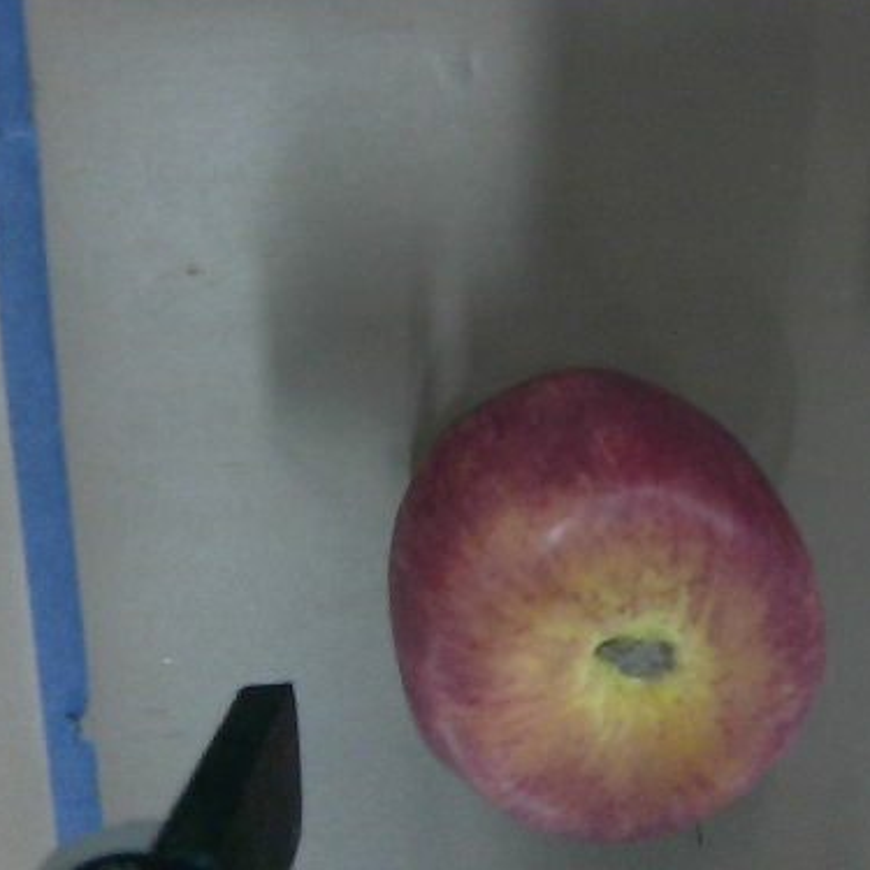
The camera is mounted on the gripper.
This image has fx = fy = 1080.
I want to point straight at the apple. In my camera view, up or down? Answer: Up
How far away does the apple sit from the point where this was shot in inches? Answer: Approx. 6 inches
